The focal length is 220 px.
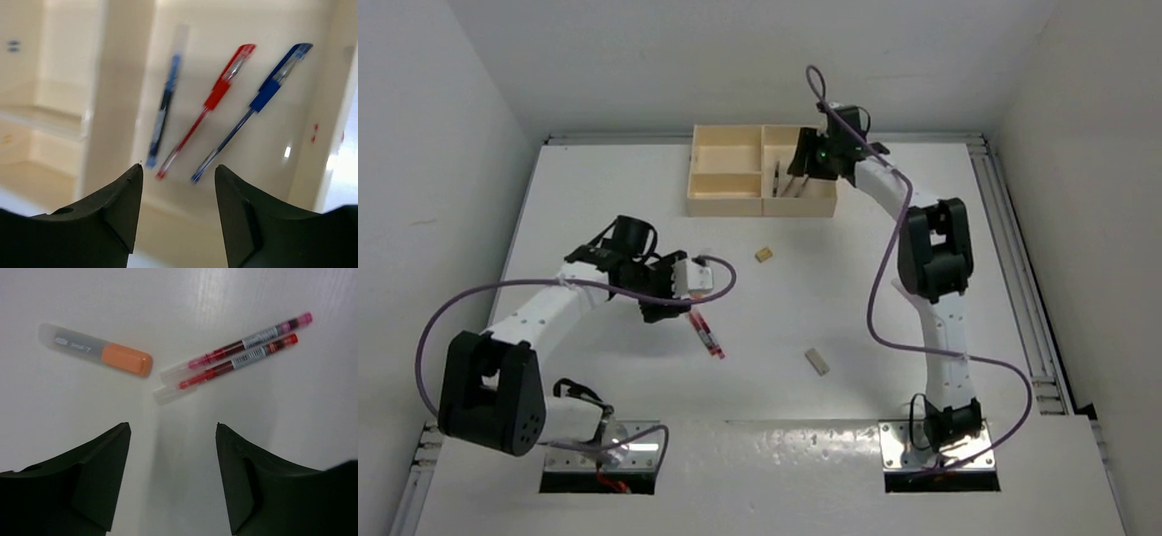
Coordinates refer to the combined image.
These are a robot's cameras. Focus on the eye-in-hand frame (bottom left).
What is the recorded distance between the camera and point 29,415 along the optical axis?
0.261m

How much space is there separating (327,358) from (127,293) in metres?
0.191

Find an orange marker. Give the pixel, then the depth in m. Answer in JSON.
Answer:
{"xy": [97, 350], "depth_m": 0.223}

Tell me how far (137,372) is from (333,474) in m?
0.188

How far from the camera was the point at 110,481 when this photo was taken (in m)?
0.111

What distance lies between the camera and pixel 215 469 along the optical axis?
9.32 inches

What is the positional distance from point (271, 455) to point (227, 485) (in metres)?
0.036

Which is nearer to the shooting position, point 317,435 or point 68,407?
point 317,435

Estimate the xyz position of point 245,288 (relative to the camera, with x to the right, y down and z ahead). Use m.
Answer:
(0.056, -0.098, 0.187)

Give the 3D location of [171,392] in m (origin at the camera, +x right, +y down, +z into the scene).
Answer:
(-0.010, -0.010, 0.223)

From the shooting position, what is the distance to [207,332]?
0.662ft

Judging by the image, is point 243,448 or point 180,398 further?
point 180,398

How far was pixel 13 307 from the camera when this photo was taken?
22.8cm

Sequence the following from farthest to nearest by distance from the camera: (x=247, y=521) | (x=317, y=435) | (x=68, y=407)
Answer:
(x=68, y=407)
(x=317, y=435)
(x=247, y=521)

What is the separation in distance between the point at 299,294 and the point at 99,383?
206mm

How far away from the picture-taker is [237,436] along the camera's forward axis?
11.7cm

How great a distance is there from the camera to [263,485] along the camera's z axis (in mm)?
65

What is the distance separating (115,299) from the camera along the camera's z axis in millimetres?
208
